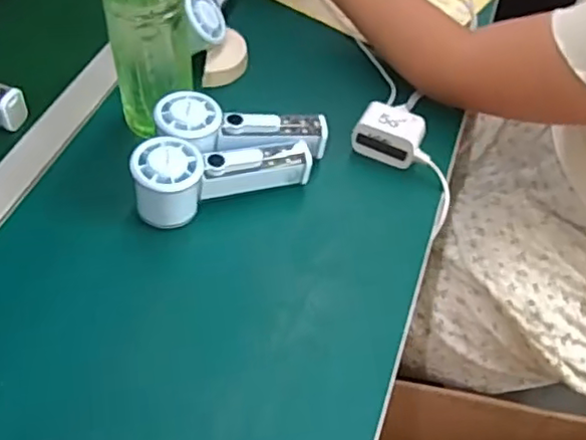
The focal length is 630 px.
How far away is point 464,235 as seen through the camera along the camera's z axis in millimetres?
719

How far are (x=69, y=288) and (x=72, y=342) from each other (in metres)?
0.045

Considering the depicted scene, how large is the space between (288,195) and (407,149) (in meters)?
0.118

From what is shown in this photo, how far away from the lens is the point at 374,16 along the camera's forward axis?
2.095 ft

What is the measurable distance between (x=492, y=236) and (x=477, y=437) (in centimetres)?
32.5

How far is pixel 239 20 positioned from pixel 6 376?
45.7 centimetres

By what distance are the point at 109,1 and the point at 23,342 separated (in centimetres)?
27.7

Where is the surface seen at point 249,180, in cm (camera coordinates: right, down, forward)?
(-3.8, -3.4, 54.4)

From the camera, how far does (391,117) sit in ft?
1.924

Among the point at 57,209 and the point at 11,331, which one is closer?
the point at 11,331

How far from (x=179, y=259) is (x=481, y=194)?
1.291 ft

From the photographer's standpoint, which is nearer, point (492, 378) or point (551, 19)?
point (551, 19)

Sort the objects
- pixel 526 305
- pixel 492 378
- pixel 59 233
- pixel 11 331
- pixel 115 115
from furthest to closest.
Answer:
pixel 492 378, pixel 526 305, pixel 115 115, pixel 59 233, pixel 11 331

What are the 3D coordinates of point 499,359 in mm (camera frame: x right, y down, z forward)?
(244, 164, 741)

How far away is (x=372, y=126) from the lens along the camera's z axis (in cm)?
57.7

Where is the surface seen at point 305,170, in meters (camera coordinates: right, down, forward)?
(0.011, -0.044, 0.558)

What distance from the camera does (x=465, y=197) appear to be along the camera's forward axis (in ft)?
2.478

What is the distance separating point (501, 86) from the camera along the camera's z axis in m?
0.579

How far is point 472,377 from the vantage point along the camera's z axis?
839 mm

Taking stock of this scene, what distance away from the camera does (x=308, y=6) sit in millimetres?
742

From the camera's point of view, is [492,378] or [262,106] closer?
[262,106]

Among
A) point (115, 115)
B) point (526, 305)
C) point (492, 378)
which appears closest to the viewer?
point (115, 115)

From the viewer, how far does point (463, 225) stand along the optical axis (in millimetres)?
728
